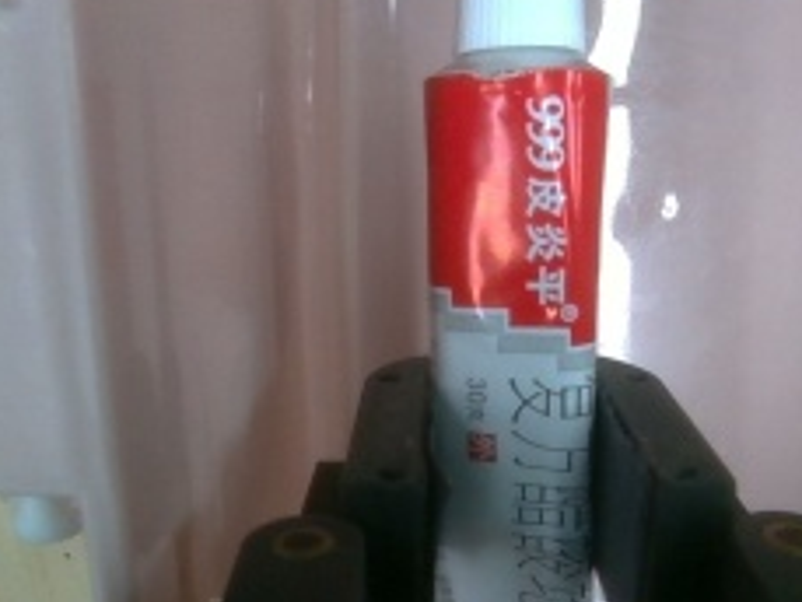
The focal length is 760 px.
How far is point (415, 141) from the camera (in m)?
0.174
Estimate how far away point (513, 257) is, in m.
0.082
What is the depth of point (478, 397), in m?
0.086
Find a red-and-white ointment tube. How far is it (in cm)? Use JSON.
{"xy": [516, 99], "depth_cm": 7.7}
